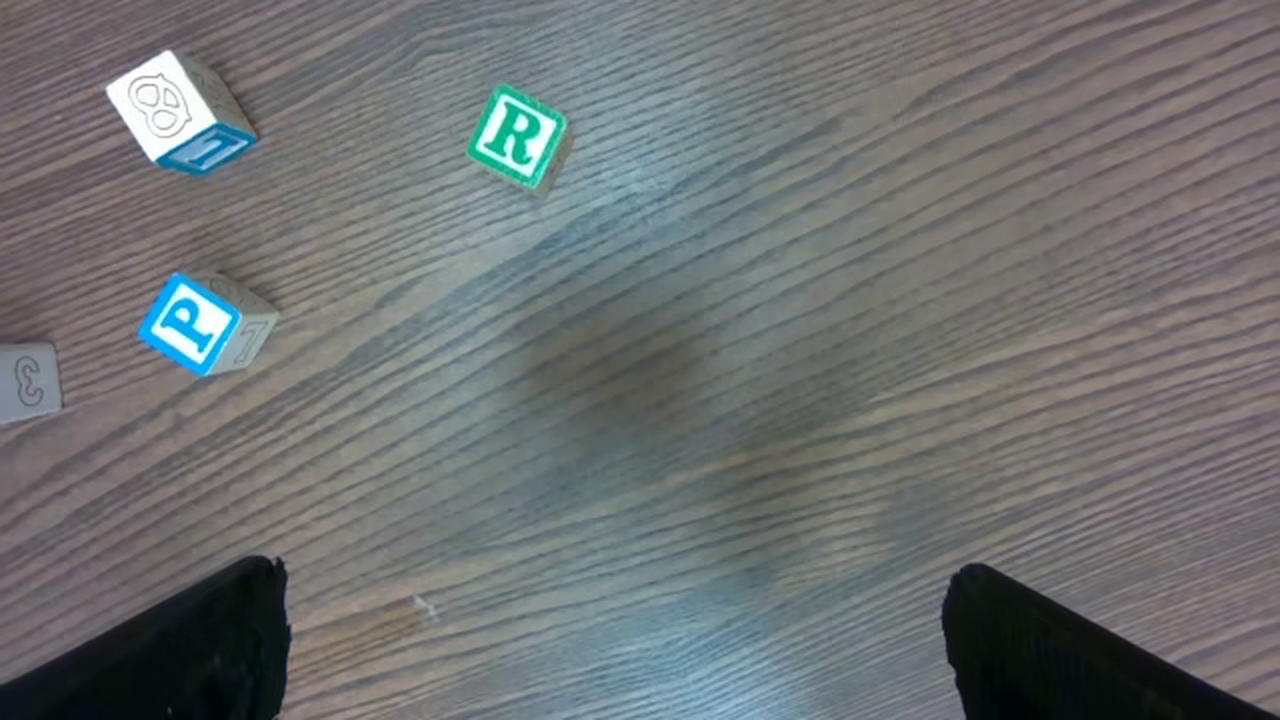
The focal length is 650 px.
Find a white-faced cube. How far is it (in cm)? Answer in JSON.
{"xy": [181, 111], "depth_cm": 23.2}
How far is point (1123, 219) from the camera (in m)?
0.277
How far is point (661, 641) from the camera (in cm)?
29.4
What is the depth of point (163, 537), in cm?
28.3
